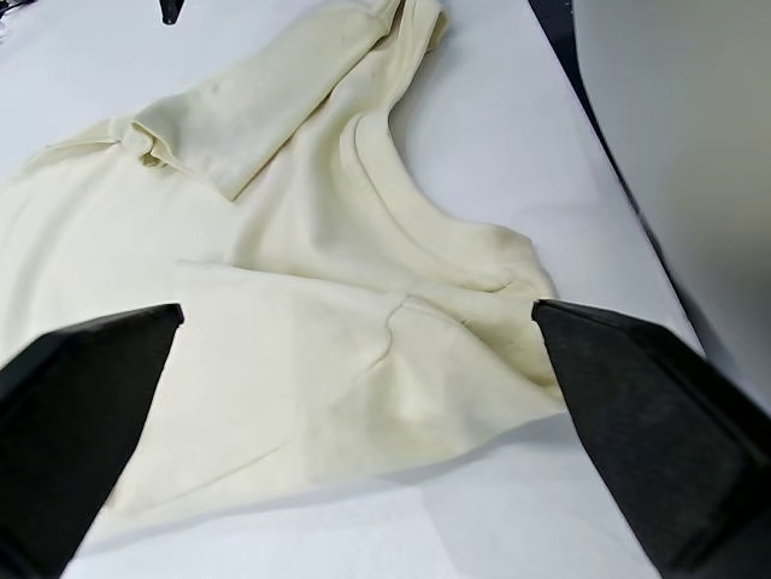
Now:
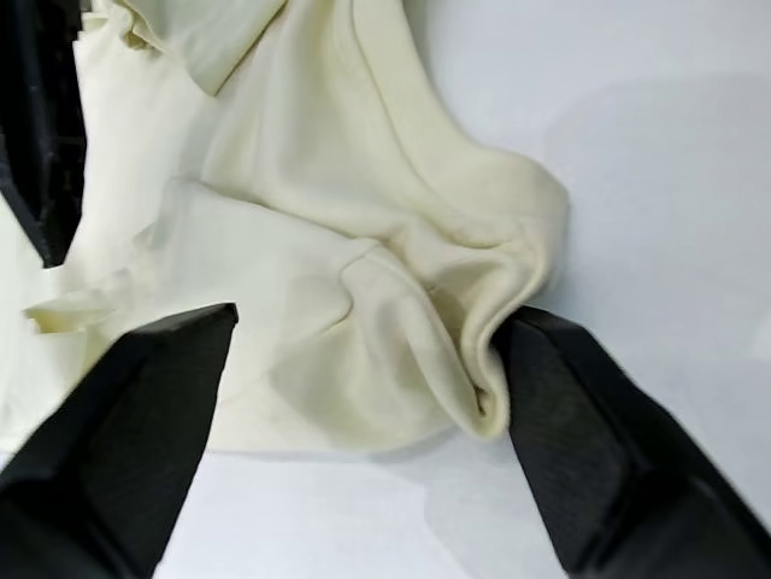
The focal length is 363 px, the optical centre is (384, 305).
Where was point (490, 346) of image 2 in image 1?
moved
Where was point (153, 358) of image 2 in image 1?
on the gripper
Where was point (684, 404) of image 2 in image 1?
out of view
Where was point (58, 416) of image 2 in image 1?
on the gripper
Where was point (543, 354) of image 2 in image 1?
on the gripper
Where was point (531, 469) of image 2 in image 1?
on the gripper
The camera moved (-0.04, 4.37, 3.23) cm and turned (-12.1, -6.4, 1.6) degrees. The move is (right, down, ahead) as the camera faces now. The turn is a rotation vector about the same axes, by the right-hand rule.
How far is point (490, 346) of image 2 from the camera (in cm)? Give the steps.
In image 1: it moved, so can't triangulate
Depth ~ 7.9 cm
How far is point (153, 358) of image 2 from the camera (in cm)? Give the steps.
In image 1: it moves with the camera, so can't triangulate
Depth ~ 6.3 cm
